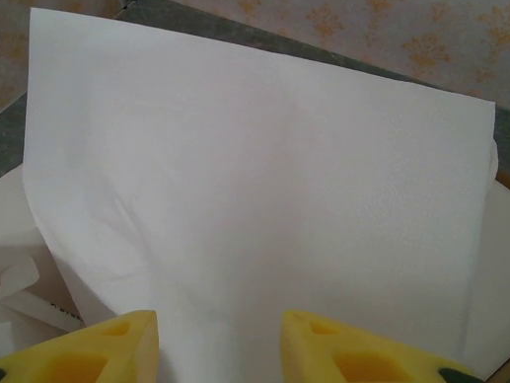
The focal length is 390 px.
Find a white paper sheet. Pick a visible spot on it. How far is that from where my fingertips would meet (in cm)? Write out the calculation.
Where the fingertips would meet: pixel (219, 327), depth ≈ 9.3 cm
White paper sheet: pixel (219, 186), depth ≈ 15.2 cm
Ahead = object depth − fingertip depth = 15.2 − 9.3 = 5.9 cm
Right of the fingertips ≈ 0.0 cm
Down from the fingertips ≈ -3.4 cm
Straight-line distance = √(ahead² + right² + down²) = √(5.9² + 0.0² + (-3.4)²) = 6.8 cm
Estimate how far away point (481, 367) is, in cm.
31.1
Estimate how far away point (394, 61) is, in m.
0.52
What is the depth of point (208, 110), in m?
0.16
